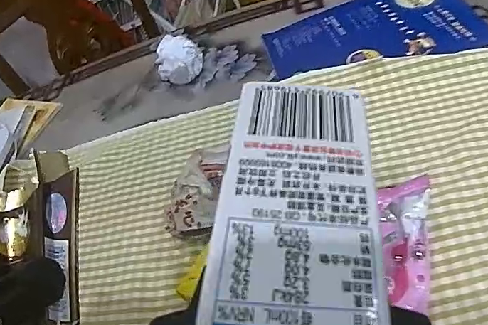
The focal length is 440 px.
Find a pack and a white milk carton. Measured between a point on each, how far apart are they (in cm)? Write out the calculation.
Pack: at (35, 247), depth ≈ 16.0 cm
White milk carton: at (296, 282), depth ≈ 8.6 cm
Offset across the image ≈ 10.9 cm
Depth offset = 16.0 − 8.6 = 7.4 cm
Total distance = √(offset across the image² + depth offset²) = √(10.9² + 7.4²) = 13.2 cm
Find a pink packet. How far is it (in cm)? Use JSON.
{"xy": [406, 232], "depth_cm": 29.5}
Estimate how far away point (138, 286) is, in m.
0.361
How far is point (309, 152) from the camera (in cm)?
11.2
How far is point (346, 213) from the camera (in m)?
0.099
